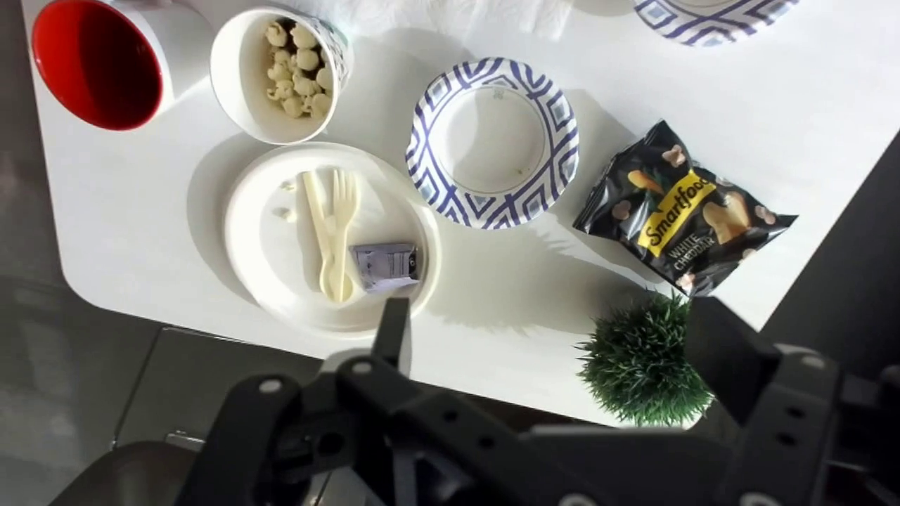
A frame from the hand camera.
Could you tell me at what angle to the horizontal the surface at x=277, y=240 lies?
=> 1°.
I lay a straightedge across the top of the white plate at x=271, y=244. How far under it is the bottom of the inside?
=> 19 millimeters.
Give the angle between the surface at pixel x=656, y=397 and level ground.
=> 17°.
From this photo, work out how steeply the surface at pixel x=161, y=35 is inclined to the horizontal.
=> 85°.
